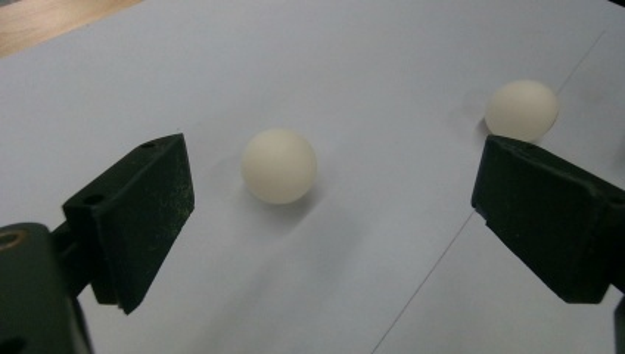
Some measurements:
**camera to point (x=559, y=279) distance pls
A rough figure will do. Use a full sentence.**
In this image, the depth of point (x=559, y=279) is roughly 7 centimeters.

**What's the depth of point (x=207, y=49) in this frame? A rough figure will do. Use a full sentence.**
From the lens, point (x=207, y=49) is about 24 centimeters away.

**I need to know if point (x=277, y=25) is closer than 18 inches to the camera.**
Yes

